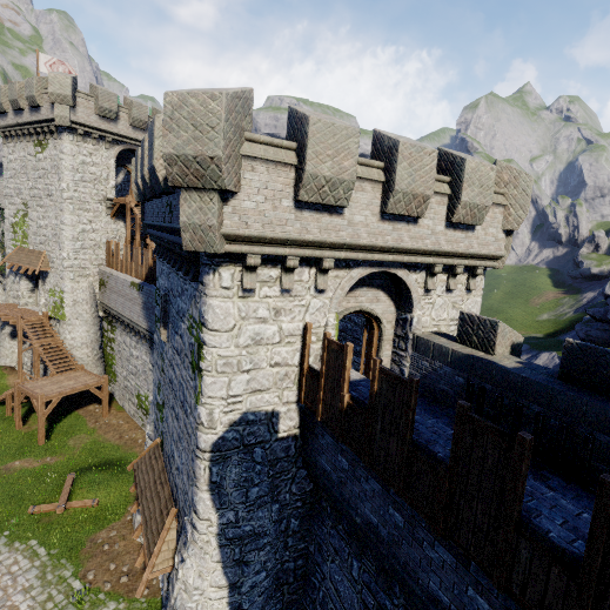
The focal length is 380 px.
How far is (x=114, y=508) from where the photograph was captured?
2000 cm

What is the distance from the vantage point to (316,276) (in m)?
9.86

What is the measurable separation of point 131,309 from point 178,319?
15237 millimetres

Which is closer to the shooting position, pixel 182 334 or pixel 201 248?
pixel 201 248

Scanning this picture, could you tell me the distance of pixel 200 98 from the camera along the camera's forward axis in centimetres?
719

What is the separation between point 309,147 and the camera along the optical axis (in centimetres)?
806

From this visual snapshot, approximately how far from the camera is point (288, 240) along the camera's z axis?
8834mm

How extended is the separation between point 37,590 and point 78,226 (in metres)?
22.2

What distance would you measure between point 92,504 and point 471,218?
71.7 ft

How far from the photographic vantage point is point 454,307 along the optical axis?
12653mm

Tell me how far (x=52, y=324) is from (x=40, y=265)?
188 inches

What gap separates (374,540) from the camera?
25.7 feet

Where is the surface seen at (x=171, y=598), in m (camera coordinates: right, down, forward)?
(-3.55, 7.85, 10.71)

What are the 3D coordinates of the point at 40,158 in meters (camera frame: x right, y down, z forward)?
(-19.67, -11.05, 28.83)

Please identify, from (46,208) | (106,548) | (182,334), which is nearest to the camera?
(182,334)

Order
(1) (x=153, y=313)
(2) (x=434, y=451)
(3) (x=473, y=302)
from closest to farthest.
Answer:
1. (2) (x=434, y=451)
2. (3) (x=473, y=302)
3. (1) (x=153, y=313)

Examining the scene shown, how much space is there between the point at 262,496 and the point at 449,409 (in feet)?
18.4

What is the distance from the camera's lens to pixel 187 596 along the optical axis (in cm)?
1023

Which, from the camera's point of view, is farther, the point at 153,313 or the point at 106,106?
the point at 106,106

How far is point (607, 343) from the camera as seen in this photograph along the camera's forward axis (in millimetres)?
42994

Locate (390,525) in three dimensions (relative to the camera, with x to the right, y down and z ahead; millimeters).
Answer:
(1691, 4284, 7448)

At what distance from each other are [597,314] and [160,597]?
5038cm

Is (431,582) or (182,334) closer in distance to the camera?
(431,582)
